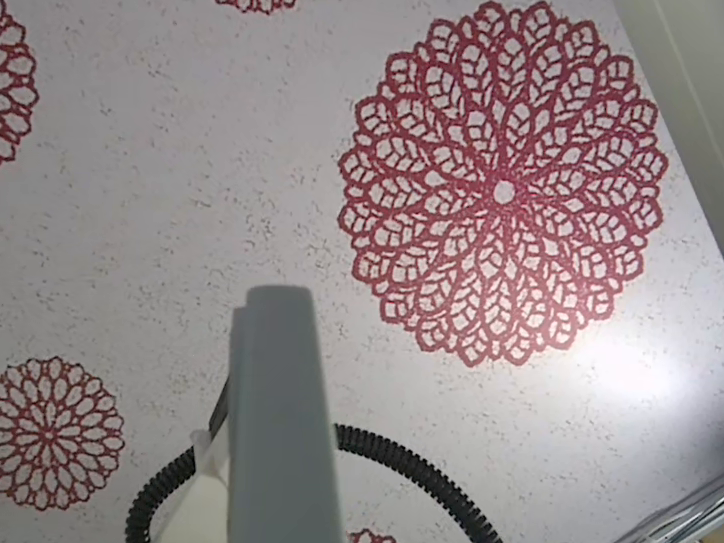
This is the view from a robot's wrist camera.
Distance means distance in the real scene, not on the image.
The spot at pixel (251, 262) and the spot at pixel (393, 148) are 197 millimeters apart.
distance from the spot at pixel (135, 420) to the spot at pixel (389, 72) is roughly 462 millimeters
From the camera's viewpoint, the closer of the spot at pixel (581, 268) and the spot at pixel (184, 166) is the spot at pixel (184, 166).
